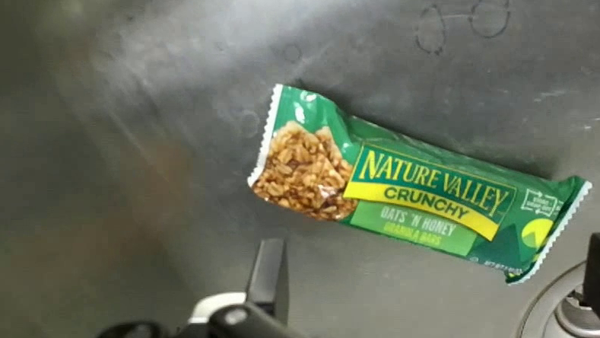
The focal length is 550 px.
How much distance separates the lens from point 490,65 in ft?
0.727

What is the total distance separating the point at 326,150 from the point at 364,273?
75 mm

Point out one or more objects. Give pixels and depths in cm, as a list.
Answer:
- drain (563, 326): 29.1 cm

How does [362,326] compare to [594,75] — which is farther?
[362,326]

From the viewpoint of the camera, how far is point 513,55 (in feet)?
0.719

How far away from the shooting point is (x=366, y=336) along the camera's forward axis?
279 mm

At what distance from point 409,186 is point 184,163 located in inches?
3.83

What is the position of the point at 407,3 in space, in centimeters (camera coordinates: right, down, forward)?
(4.2, -6.3, 21.4)

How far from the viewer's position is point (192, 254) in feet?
0.855

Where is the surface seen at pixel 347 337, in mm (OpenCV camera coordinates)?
(24, 86, 280)

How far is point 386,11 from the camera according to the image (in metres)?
0.215

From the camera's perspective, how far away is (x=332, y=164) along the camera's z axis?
8.67 inches

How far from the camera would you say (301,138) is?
8.72 inches

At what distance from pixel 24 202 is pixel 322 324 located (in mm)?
156

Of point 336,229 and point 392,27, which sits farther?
point 336,229

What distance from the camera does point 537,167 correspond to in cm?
23.8

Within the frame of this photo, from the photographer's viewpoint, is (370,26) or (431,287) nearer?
(370,26)

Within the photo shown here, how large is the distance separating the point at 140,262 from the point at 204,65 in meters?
0.082
